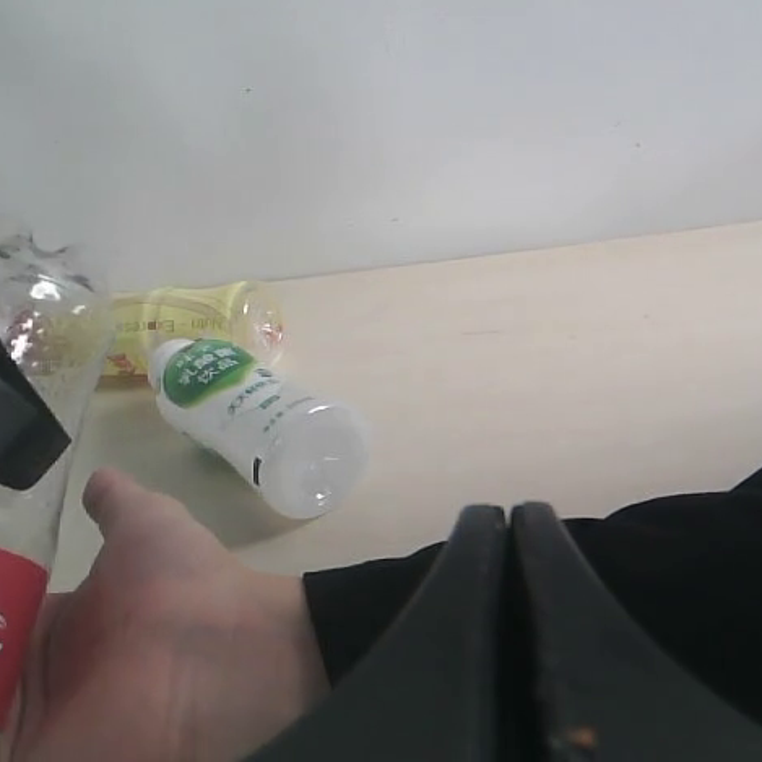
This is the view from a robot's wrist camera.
Is the green label near x=251, y=413 at a distance of less than 0.47 m from the tips of the gripper fingers?
=> yes
